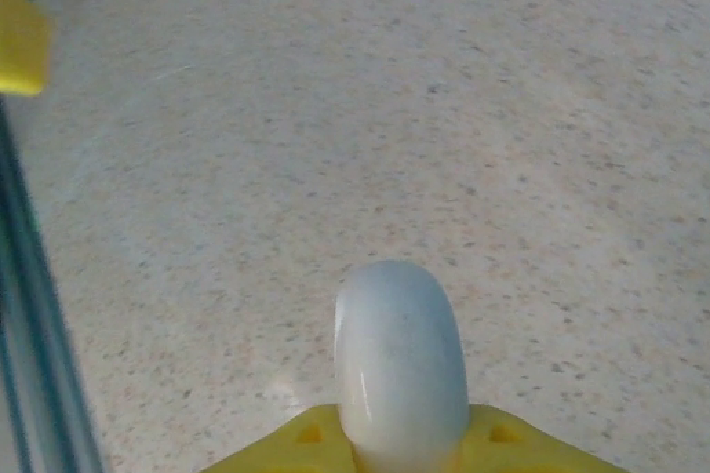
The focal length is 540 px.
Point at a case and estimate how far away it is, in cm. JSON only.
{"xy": [400, 373], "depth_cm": 7.8}
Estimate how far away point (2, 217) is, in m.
0.440
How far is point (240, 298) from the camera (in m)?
0.310
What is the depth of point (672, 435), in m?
0.205
